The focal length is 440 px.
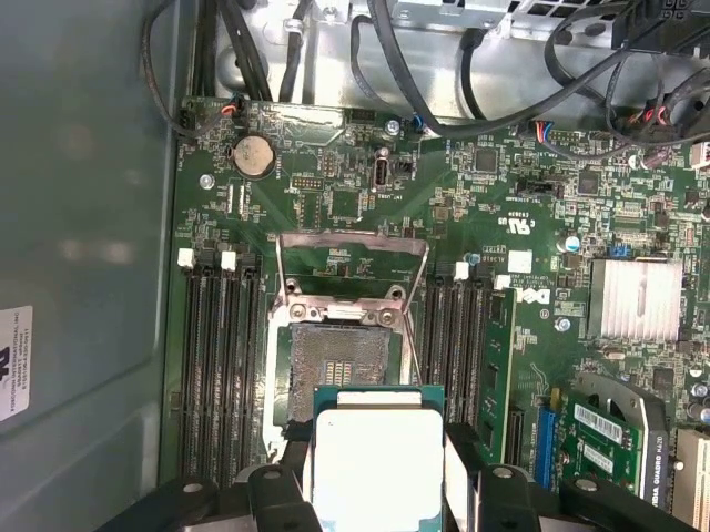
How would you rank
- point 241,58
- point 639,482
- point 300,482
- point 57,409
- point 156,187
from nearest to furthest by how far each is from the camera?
point 300,482
point 57,409
point 639,482
point 156,187
point 241,58

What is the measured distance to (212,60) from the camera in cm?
24.5

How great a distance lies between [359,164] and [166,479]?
0.647 ft

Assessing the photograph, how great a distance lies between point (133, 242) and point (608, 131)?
264 mm

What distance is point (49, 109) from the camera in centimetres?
12.9

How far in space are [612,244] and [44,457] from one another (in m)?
0.276

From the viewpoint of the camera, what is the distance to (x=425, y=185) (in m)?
0.238

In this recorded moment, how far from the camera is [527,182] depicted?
9.06 inches

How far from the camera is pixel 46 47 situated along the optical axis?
12.6 centimetres

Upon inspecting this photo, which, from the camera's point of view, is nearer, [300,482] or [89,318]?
[300,482]

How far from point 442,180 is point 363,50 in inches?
3.45

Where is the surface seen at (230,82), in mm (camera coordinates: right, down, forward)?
(-70, -107, 246)

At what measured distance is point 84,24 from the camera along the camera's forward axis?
0.475 feet

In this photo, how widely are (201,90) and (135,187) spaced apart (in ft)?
0.273

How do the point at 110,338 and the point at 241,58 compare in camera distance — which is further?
the point at 241,58

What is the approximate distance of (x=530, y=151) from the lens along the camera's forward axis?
0.790 feet

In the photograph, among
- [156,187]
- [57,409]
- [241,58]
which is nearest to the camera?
[57,409]

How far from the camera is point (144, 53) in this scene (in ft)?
0.612

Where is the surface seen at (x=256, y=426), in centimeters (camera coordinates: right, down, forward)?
(-5.2, 8.3, 23.4)

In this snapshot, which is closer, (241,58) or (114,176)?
(114,176)

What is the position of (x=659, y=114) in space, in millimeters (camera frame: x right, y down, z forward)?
(167, -86, 238)

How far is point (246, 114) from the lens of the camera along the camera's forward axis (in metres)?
0.231

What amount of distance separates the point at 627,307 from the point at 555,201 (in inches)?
2.71
